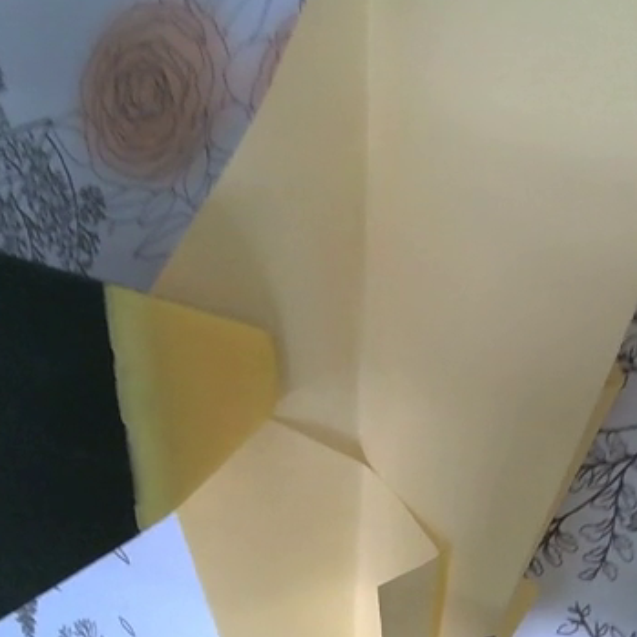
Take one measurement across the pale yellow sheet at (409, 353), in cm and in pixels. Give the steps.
True size ≈ 7.6 cm
Opposite edges: (176, 256), (584, 426)
Apparent size = √((584 − 176)² + (426 − 256)²) = 442 px
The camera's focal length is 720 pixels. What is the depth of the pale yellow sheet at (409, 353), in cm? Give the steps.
Depth = focal length × true size ÷ apparent size = 720 × 7.6 ÷ 442 = 12.4 cm
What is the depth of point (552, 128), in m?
0.121
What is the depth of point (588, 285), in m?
0.120
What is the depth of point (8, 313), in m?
0.088
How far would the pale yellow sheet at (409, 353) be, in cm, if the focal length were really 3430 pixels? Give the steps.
Depth = focal length × true size ÷ apparent size = 3430 × 7.6 ÷ 442 = 59.0 cm
